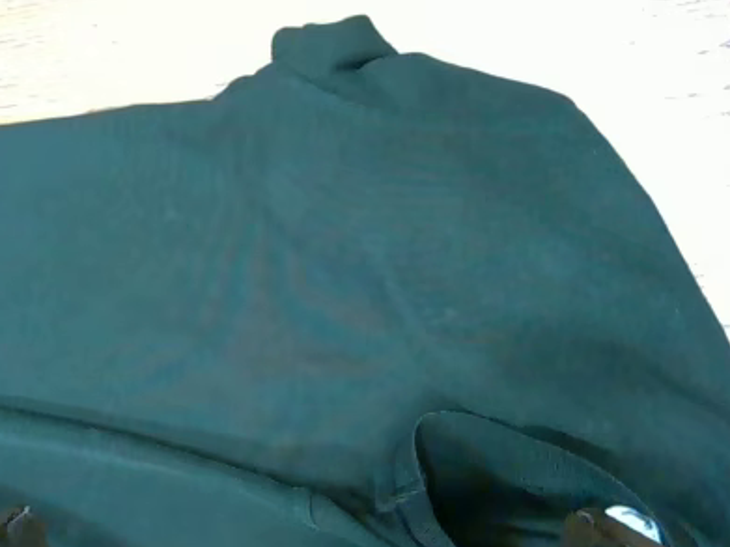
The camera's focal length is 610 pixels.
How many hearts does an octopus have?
Three hearts

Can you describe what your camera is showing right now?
A dark teal garment is spread out on a pale, brightly lit surface, with an open hemmed edge near the bottom and parts of a gripper at the lower edge.

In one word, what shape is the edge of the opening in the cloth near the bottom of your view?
Curved

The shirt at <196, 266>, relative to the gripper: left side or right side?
Left

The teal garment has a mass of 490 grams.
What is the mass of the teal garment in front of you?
The teal garment has a mass of 490 grams.

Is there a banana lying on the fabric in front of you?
No, there is no banana on the fabric.

